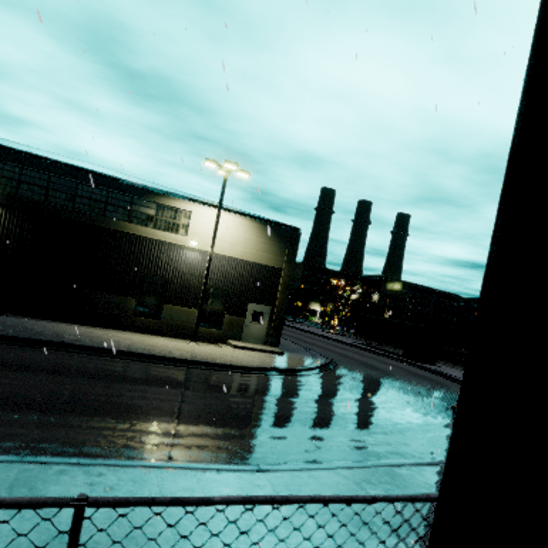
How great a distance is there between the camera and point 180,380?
1607 cm

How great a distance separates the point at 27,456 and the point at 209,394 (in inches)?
306

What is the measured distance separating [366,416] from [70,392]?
9223 mm

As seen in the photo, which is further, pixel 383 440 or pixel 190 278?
pixel 190 278

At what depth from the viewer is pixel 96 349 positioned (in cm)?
1822

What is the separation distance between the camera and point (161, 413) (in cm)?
1166

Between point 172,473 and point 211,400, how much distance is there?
6.60 metres

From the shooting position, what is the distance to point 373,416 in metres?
15.7

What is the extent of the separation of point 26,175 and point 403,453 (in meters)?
23.0

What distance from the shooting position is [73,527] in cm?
179

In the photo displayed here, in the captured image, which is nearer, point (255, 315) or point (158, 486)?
point (158, 486)

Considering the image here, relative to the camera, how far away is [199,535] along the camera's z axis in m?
5.54

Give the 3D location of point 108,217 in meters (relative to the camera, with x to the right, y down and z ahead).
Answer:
(-8.66, -2.81, 26.62)

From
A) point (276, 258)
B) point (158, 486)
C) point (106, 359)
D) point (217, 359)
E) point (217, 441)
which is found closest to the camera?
point (158, 486)

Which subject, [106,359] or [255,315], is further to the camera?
[255,315]

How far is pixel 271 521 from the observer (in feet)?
20.2

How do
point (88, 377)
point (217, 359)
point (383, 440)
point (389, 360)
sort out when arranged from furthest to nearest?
point (389, 360) > point (217, 359) > point (88, 377) > point (383, 440)

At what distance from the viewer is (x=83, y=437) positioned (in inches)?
359

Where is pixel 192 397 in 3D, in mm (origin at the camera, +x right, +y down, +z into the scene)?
(-2399, 3812, 13898)

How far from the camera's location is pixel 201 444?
975 cm

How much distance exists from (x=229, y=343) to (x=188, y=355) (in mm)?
6633

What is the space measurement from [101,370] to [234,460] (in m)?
7.93

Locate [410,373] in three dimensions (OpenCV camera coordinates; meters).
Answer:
(10.31, 7.62, 32.69)
